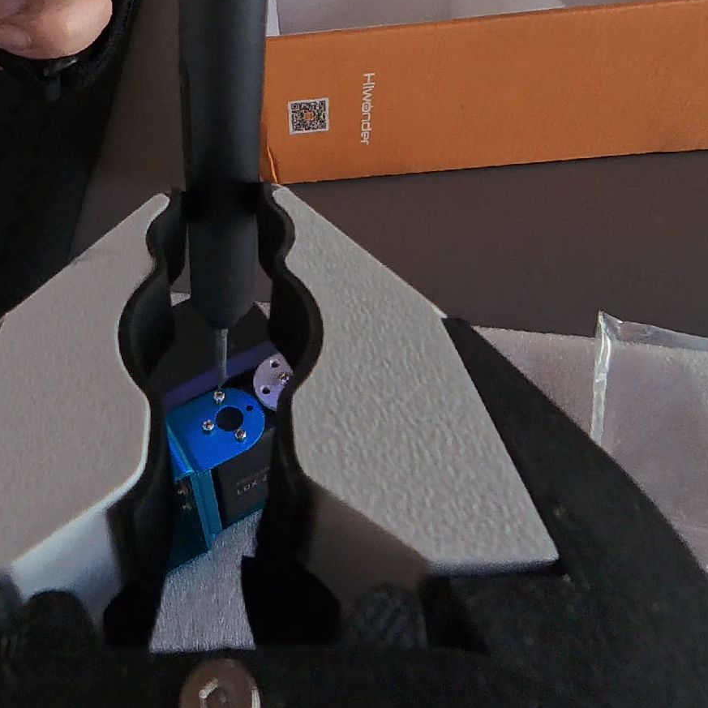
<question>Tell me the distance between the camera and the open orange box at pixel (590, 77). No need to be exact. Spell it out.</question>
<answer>three hundred ten millimetres</answer>
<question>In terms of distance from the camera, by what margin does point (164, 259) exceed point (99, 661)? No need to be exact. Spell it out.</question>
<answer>fifty-six millimetres</answer>
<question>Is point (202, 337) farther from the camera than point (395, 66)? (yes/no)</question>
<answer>no</answer>
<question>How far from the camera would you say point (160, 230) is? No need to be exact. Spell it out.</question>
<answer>one hundred eleven millimetres</answer>
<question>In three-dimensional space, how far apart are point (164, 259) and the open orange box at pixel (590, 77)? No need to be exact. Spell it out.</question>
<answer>two hundred sixty-eight millimetres</answer>
